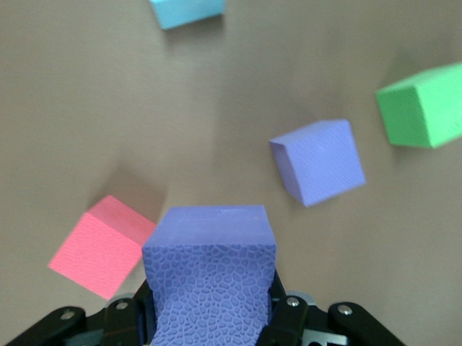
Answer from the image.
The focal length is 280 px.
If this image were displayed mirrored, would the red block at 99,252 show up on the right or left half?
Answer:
right
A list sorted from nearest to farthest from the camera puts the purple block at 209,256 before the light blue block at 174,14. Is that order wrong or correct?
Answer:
correct
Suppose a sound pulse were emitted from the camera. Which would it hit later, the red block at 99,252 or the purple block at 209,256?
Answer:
the red block
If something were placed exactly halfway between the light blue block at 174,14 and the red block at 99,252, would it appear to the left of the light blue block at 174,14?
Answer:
yes
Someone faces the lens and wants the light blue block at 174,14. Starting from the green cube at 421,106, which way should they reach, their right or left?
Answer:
right
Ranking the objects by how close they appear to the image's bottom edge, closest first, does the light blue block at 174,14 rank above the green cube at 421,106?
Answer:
no
